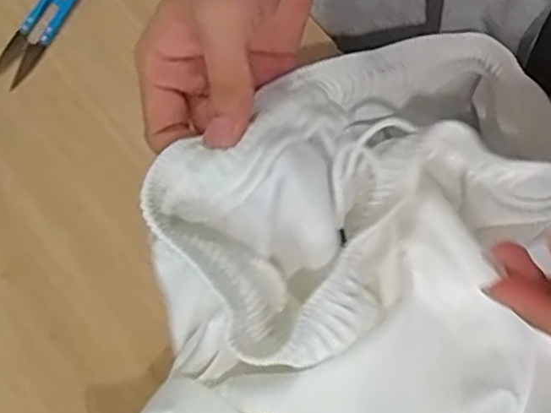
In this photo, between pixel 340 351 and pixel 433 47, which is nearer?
pixel 340 351

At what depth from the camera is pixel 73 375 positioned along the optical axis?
0.502 metres

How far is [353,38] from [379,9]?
3.3 cm

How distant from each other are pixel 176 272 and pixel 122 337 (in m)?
0.135

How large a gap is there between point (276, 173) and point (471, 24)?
211 millimetres

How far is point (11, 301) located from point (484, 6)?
396mm

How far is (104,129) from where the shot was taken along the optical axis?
527 millimetres

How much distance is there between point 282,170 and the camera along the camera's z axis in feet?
1.091

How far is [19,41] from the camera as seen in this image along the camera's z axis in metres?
0.543

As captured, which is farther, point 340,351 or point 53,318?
point 53,318

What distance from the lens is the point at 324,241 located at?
365mm

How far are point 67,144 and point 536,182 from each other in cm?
34.8

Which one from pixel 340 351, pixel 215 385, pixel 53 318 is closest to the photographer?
pixel 340 351

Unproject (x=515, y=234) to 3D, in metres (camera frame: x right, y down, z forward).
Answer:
(0.166, 0.019, 0.433)

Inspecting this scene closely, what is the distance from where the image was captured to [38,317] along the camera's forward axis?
51.0 centimetres

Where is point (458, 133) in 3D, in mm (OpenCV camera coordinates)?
(108, -43, 369)

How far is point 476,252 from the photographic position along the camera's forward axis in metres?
0.391

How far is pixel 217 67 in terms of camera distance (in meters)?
0.325

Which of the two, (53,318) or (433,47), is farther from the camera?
(53,318)

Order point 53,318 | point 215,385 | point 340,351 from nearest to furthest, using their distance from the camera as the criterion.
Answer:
point 340,351 → point 215,385 → point 53,318

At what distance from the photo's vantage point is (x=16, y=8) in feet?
1.794

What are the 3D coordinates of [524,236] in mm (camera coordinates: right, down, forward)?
(172, 21, 430)

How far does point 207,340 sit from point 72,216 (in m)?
0.160
